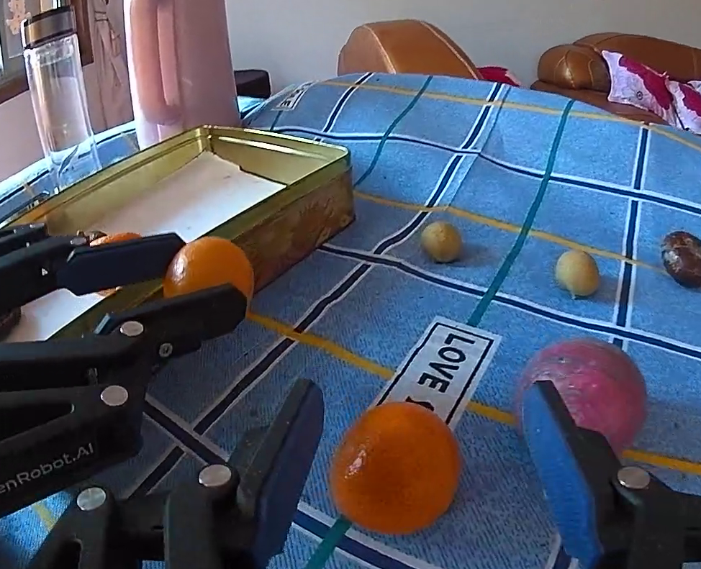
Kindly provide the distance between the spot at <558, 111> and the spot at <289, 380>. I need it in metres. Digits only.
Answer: 0.339
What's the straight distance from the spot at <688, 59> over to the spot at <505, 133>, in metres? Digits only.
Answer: 2.917
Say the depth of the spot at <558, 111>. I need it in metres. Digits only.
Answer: 0.357
